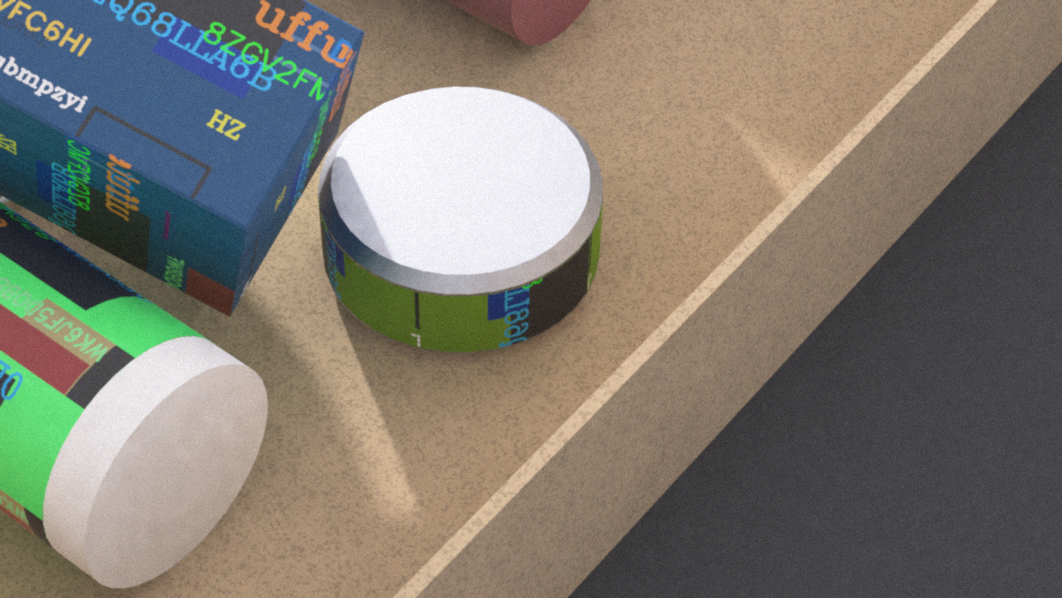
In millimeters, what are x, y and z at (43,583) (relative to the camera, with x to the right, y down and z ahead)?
(-133, 78, 607)

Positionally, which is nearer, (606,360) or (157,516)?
(157,516)

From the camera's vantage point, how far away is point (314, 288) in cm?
67.8

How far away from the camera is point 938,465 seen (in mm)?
643

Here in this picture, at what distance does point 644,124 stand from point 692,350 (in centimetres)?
15.0

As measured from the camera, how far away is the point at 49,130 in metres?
0.581

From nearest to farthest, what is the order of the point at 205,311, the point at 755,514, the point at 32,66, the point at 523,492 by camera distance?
1. the point at 523,492
2. the point at 32,66
3. the point at 755,514
4. the point at 205,311

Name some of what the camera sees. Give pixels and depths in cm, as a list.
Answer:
- can [460, 219]: 65.0 cm

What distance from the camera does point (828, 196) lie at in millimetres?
623

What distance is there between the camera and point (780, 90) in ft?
2.421

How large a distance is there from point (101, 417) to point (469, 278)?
0.123 m

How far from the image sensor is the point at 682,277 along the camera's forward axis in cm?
68.4

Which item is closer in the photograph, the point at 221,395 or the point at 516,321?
the point at 221,395

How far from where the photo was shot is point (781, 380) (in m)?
0.662

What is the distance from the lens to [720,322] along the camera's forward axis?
60.1 cm

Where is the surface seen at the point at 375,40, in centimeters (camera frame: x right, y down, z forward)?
(-5.3, -8.7, 75.0)

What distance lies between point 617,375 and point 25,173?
0.178 metres

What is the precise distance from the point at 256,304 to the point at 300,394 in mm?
38
